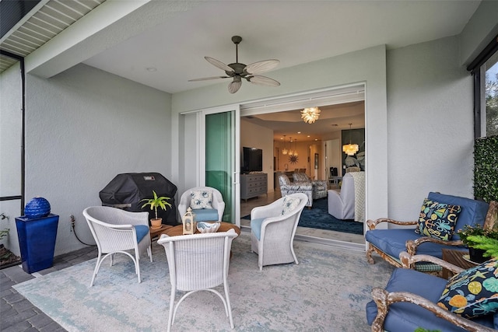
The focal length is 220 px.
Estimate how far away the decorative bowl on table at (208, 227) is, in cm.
257.2
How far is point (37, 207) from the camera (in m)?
2.877
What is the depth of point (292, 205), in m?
3.203
